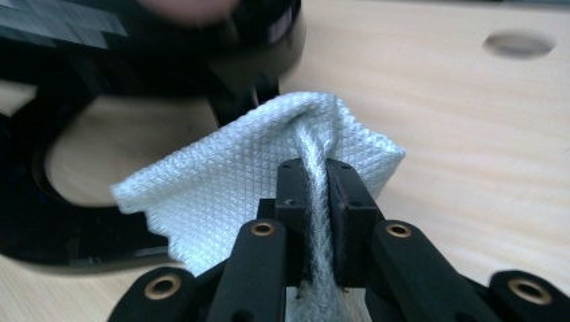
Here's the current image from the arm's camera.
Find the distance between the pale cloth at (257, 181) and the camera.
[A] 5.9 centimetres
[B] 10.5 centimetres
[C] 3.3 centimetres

B

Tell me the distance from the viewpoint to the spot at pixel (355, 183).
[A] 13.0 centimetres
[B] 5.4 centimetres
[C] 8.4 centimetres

C

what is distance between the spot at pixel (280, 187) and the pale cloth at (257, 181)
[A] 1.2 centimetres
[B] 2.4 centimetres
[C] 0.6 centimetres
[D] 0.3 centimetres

B

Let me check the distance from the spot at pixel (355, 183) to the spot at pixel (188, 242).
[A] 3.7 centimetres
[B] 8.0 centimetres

B

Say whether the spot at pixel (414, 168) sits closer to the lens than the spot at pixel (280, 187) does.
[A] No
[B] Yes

A

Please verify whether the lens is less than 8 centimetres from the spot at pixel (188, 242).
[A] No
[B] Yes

A

